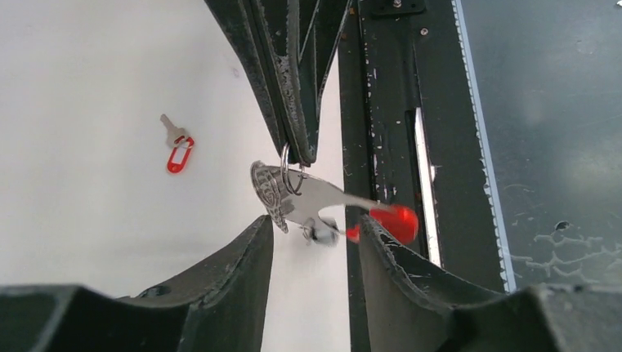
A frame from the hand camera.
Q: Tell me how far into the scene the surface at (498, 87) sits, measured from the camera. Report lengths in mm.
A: 408 mm
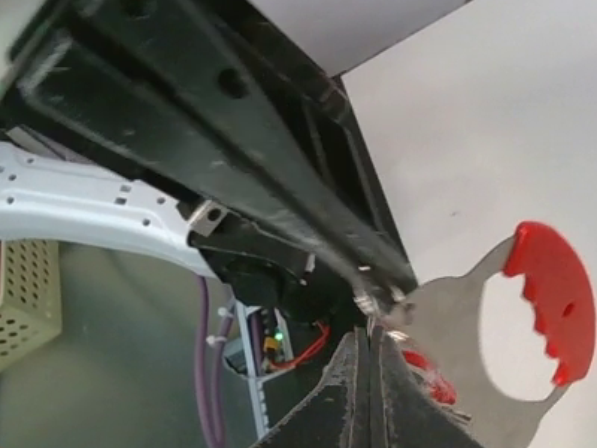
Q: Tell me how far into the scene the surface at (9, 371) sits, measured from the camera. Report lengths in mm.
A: 721 mm
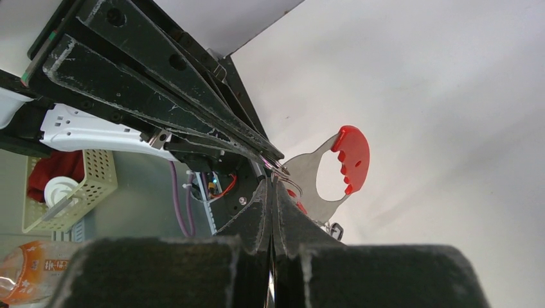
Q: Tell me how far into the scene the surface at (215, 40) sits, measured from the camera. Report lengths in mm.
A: 655 mm
